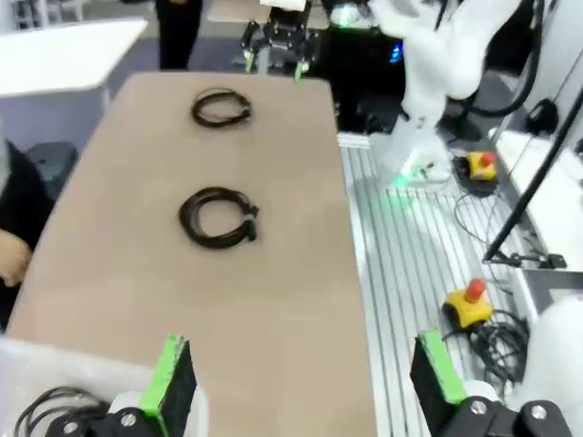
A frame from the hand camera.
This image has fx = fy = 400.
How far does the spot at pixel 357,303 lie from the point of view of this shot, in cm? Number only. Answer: 64.4
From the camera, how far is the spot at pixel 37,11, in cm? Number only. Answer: 285.6
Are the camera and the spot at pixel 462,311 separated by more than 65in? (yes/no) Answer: No.
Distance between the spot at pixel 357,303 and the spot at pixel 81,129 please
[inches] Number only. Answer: 92.4
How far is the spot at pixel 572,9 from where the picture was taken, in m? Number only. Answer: 2.406
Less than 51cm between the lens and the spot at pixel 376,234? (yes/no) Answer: No.
